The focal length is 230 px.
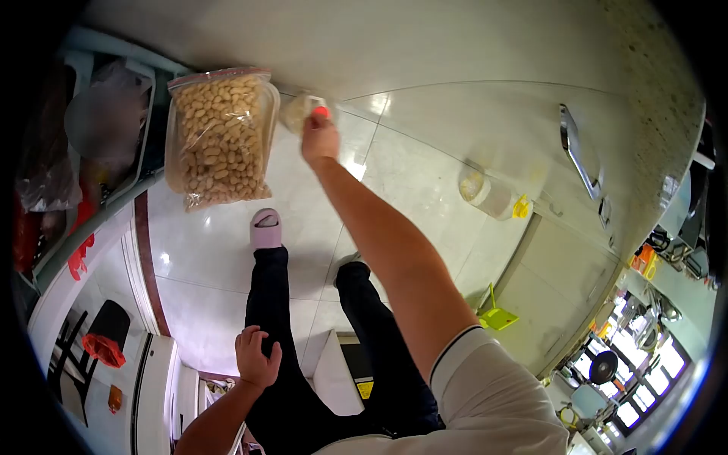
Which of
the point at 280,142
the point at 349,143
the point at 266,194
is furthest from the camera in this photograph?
the point at 349,143

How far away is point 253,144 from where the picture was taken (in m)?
0.396

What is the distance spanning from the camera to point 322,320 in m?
1.085

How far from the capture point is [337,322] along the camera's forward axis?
1115mm

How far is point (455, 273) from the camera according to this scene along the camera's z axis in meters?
1.304

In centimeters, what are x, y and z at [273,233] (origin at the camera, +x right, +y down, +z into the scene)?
(-33.4, 3.5, 77.4)

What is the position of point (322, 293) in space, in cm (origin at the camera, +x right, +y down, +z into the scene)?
(-20.7, 31.4, 100.4)

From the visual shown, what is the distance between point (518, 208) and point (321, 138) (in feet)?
2.557

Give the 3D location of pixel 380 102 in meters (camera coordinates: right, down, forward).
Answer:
(0.041, -0.425, 0.737)

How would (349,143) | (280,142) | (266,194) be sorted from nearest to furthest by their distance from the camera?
(266,194)
(280,142)
(349,143)

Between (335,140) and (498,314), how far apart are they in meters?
1.420

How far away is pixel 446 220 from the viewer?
3.532 feet

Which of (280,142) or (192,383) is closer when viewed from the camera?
(280,142)

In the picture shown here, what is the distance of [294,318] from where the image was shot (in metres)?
1.121

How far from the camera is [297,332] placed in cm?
111.2

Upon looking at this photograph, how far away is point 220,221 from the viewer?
2.395ft

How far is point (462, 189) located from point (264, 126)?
0.879 meters

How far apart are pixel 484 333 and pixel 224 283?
91.7 cm

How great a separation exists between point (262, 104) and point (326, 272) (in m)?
0.727

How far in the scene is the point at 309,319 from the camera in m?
1.069

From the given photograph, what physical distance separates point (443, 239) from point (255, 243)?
2.835 ft

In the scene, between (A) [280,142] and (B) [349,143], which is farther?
(B) [349,143]

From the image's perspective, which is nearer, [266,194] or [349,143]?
[266,194]
